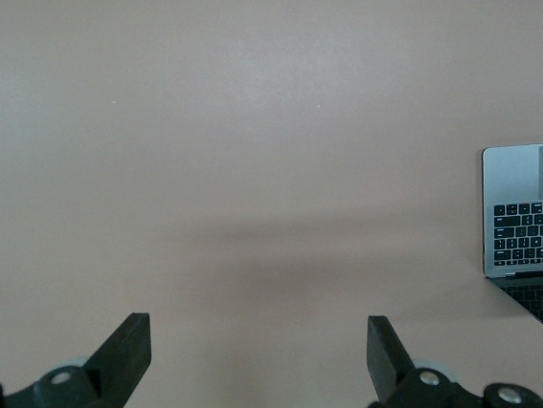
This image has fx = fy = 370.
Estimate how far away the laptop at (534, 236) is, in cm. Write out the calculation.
True size ≈ 25.3 cm
Endpoints: (534, 144), (534, 314)
Size in pixels = 314 − 144 = 170 px
Distance from the camera = focal length × true size / size in pixels = 370 × 25.3 / 170 = 55.1 cm
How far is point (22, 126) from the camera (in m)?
0.600
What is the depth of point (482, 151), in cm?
57.4
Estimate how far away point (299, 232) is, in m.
0.602
